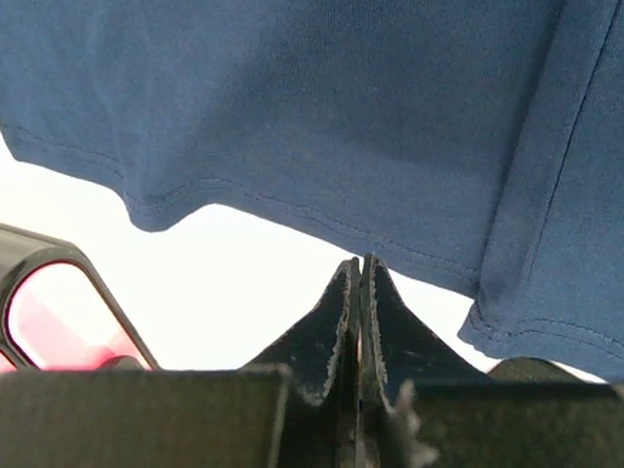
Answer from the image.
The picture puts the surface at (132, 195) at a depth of 22.9 cm.
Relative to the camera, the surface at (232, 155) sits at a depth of 19.6 cm.
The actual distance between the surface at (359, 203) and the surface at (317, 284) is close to 7.1 cm.
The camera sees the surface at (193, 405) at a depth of 3.4 cm.
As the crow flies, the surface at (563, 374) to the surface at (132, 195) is 17.9 cm.
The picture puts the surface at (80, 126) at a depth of 24.4 cm.
